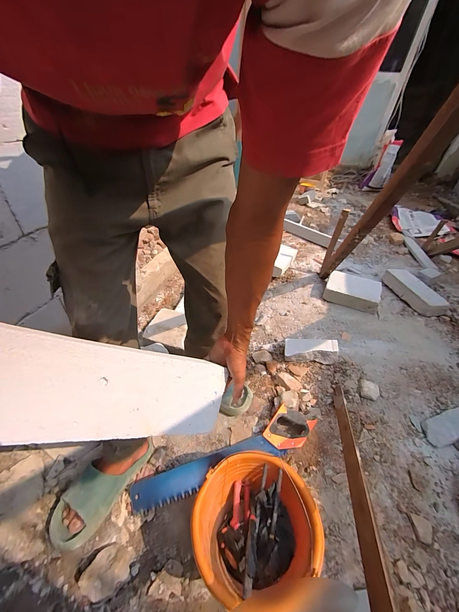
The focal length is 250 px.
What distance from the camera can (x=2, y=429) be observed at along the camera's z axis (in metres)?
0.290

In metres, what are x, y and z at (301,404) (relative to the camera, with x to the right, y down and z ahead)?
(0.245, 0.337, 0.838)

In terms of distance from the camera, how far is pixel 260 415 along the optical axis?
2.668 feet

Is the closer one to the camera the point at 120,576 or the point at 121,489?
the point at 120,576

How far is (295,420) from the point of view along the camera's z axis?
75.0cm

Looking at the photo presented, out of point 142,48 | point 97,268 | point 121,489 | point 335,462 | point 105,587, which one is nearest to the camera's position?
point 142,48

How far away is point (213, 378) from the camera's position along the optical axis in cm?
50.3

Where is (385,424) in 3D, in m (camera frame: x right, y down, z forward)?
(0.497, 0.375, 0.780)

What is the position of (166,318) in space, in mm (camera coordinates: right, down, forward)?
(-301, 58, 1183)

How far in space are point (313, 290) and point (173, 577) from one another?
1.190 m

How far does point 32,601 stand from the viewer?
51.1 centimetres

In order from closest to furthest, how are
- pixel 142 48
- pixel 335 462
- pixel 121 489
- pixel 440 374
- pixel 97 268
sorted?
pixel 142 48 < pixel 97 268 < pixel 121 489 < pixel 335 462 < pixel 440 374

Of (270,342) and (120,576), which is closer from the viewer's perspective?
(120,576)

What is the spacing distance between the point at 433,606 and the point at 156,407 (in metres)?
0.694

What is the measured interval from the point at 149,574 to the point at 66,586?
181 millimetres

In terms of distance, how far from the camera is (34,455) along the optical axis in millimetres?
718

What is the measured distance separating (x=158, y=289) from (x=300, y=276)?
820 mm

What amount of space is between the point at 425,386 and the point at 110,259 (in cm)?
108.3

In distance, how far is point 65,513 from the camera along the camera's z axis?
0.589 metres

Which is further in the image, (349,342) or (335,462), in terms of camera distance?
(349,342)

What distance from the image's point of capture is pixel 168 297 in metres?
1.413

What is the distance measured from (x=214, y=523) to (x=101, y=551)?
0.270 meters

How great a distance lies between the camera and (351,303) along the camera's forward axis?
1.190 m
